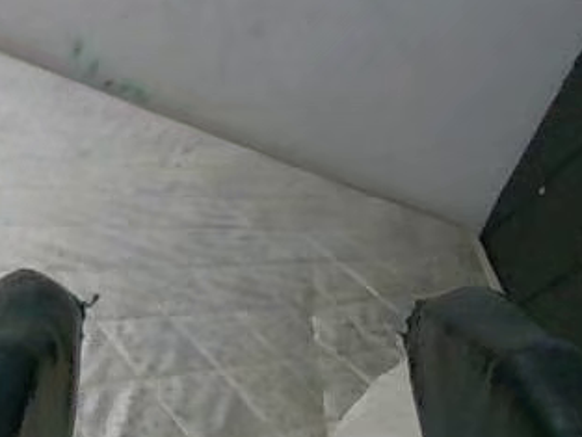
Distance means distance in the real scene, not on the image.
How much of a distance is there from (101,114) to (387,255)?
544 mm

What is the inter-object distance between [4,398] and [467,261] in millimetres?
1305

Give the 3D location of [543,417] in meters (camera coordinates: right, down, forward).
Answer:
(0.022, 0.018, 0.070)

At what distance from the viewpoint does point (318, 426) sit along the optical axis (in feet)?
2.507

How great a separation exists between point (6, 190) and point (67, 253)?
15.0 centimetres

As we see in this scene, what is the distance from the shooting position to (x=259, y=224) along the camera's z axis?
3.753 ft

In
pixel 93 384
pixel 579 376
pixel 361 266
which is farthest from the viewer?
pixel 361 266

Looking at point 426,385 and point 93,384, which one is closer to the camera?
point 426,385

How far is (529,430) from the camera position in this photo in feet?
0.232

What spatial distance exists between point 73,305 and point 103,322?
705mm

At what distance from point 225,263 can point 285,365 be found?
0.206m

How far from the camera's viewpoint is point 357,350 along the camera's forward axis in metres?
0.927

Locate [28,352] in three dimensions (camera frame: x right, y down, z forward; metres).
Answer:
(-0.025, 0.013, 0.069)

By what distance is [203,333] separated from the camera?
826 mm

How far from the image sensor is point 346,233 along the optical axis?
4.076 feet

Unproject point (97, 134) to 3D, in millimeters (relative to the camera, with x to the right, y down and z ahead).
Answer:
(-315, -136, 1216)

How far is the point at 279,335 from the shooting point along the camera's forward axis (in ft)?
2.910

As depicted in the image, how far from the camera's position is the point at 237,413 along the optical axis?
0.728m

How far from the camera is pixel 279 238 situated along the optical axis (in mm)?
1125

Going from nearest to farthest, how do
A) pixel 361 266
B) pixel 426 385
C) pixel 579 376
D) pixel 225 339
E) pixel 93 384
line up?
pixel 579 376, pixel 426 385, pixel 93 384, pixel 225 339, pixel 361 266

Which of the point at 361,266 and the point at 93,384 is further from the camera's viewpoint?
the point at 361,266

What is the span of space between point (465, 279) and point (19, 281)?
3.963 feet
